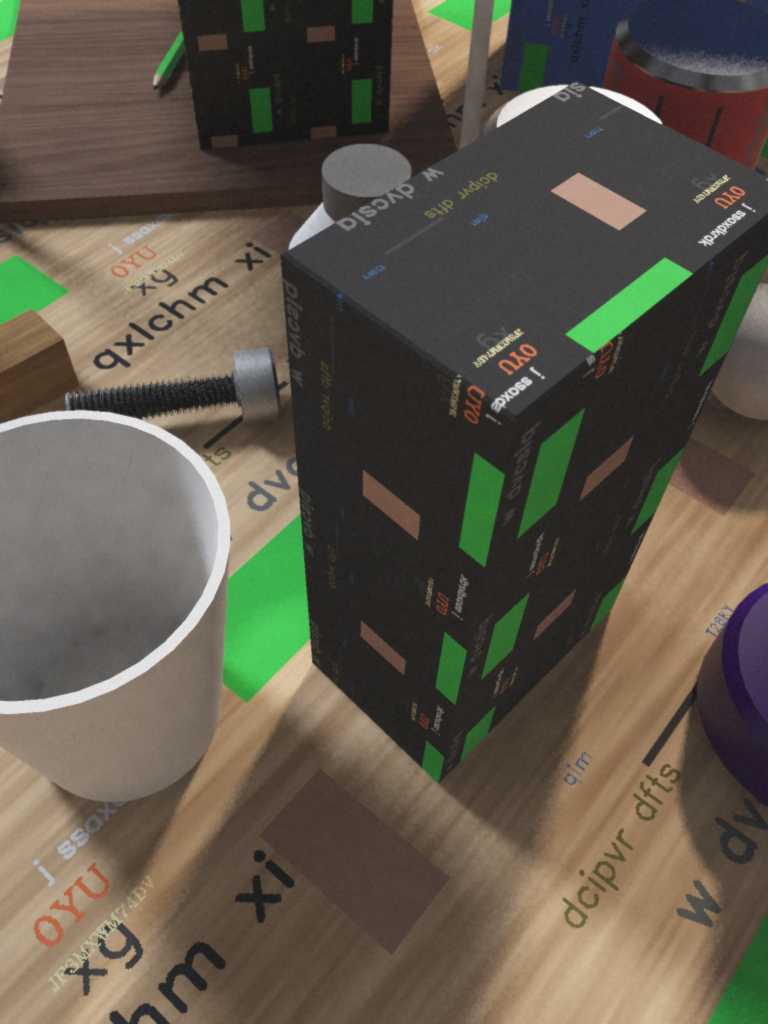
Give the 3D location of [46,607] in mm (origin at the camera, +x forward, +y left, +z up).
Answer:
(307, 111, -32)

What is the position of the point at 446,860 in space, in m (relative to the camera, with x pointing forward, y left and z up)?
(0.292, -0.020, -0.110)

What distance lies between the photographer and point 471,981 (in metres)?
0.272

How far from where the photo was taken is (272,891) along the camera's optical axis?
0.937 ft

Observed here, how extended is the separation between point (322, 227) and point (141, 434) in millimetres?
108

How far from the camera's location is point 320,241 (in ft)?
0.612

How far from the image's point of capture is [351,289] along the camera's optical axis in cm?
17.8

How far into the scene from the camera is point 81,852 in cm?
29.1

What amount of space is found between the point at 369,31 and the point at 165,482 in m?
0.299

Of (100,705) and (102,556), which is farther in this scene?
(102,556)

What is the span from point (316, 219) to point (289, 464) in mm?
102

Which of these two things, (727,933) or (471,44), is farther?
(471,44)

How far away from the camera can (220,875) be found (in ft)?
0.944

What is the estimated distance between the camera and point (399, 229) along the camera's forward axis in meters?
0.190

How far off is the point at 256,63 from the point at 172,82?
0.304 feet

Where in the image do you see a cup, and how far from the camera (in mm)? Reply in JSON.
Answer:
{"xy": [108, 601], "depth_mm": 320}

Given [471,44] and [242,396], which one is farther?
[471,44]

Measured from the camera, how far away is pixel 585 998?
27.1 cm
